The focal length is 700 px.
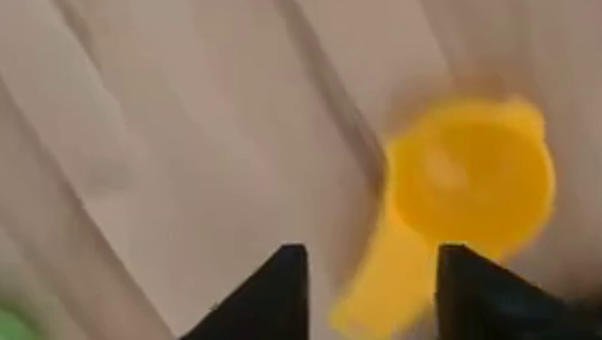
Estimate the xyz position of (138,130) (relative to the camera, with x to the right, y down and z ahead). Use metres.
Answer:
(-0.073, -0.018, 0.318)

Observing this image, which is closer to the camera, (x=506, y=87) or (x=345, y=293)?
(x=506, y=87)

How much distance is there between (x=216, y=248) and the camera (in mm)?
340

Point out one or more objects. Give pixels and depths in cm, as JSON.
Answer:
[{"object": "yellow cup", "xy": [467, 181], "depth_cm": 27.9}]

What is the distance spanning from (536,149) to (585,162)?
1.80 inches

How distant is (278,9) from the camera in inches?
11.27

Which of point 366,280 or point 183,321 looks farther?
point 183,321

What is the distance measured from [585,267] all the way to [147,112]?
213 mm

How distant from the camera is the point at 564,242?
1.041 ft

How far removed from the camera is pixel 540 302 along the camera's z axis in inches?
3.36

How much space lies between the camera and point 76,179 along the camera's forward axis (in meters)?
0.333

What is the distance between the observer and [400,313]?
0.315 meters

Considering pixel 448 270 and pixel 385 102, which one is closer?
pixel 448 270

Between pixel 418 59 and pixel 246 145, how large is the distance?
0.085 m

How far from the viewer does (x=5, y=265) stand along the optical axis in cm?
36.1

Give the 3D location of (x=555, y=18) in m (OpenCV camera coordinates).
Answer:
(0.102, -0.061, 0.274)

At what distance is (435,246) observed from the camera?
287 millimetres

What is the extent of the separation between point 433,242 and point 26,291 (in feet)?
0.704
